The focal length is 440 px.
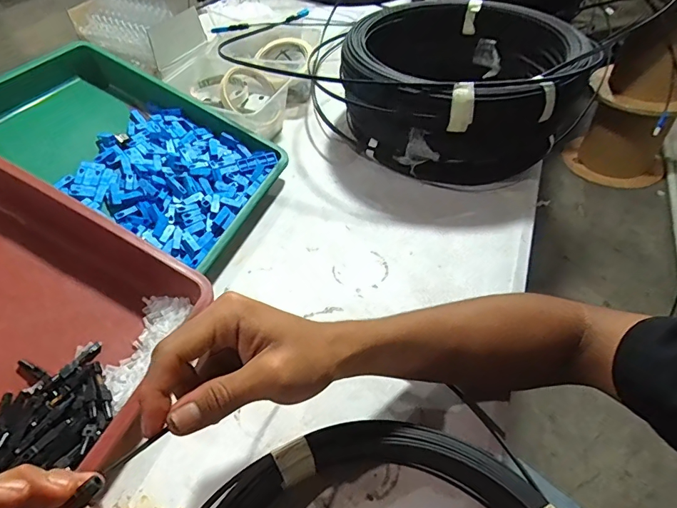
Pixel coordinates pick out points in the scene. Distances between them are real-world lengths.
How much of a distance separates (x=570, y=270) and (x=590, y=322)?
3.904 feet

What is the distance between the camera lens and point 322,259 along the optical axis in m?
0.482

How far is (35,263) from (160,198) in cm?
13.8

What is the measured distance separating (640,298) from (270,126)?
1254 mm

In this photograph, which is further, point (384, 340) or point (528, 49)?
point (528, 49)

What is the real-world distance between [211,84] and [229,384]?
533mm

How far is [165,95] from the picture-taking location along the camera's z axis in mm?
560

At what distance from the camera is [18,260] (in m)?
0.404

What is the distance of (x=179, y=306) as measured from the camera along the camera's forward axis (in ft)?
1.368

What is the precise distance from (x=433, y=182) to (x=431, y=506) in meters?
0.361

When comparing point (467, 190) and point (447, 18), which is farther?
point (447, 18)

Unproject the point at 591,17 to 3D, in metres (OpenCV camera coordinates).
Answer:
(0.506, -0.473, 0.917)

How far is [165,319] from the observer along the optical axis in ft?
1.336

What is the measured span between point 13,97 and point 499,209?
22.91 inches

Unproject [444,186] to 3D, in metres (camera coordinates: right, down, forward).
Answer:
(0.130, -0.082, 0.546)

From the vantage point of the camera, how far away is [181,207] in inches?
18.93

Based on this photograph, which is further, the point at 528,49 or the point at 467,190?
the point at 528,49

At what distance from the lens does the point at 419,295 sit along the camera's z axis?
17.55 inches

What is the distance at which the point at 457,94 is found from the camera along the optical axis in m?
0.466

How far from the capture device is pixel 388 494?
0.320 m

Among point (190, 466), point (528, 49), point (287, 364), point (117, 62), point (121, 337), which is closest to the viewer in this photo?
point (287, 364)

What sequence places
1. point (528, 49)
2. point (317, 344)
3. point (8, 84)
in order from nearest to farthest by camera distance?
1. point (317, 344)
2. point (8, 84)
3. point (528, 49)

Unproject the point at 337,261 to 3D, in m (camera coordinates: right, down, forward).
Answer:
(-0.002, 0.009, 0.480)
